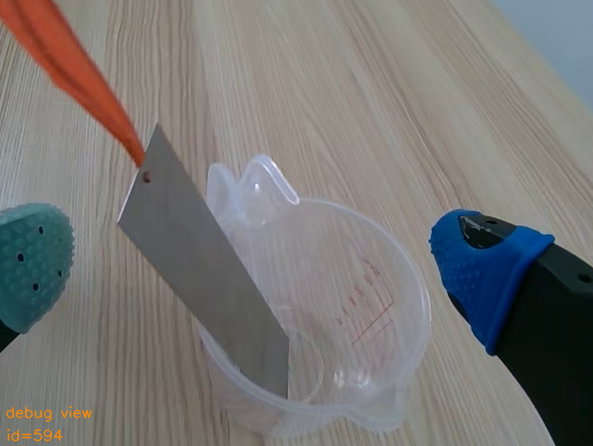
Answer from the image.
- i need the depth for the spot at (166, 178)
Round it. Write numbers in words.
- Fourteen centimetres
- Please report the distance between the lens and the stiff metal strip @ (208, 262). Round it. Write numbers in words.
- Sixteen centimetres
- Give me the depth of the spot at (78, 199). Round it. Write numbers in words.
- Twenty-eight centimetres
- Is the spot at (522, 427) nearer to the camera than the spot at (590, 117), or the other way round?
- The spot at (522, 427)
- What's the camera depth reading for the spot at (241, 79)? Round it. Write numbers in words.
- Thirty-nine centimetres
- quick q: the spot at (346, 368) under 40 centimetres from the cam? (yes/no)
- Yes
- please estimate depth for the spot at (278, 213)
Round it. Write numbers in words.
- Twenty centimetres
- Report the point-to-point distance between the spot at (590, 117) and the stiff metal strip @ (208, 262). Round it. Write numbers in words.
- Forty-five centimetres
